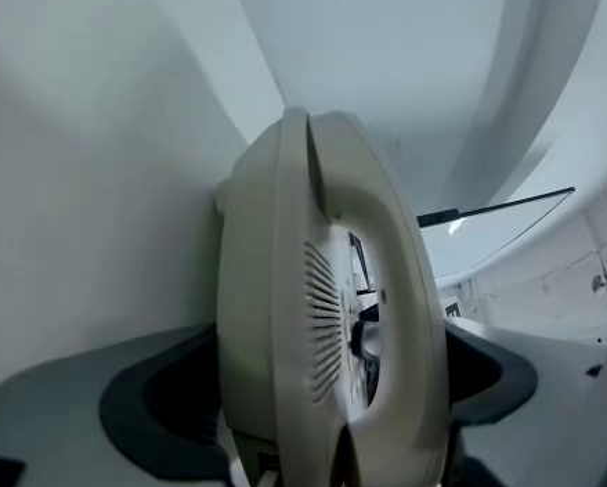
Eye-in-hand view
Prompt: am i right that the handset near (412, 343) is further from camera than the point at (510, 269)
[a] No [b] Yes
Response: [a] No

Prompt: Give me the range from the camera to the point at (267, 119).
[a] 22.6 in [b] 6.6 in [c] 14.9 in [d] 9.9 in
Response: [d] 9.9 in

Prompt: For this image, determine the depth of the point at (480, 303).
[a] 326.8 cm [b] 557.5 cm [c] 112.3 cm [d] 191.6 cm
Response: [a] 326.8 cm

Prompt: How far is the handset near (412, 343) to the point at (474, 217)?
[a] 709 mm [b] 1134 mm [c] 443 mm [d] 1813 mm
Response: [a] 709 mm

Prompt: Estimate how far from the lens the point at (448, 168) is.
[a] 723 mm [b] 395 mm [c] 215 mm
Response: [a] 723 mm

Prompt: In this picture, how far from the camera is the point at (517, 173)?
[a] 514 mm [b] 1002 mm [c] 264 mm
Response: [a] 514 mm

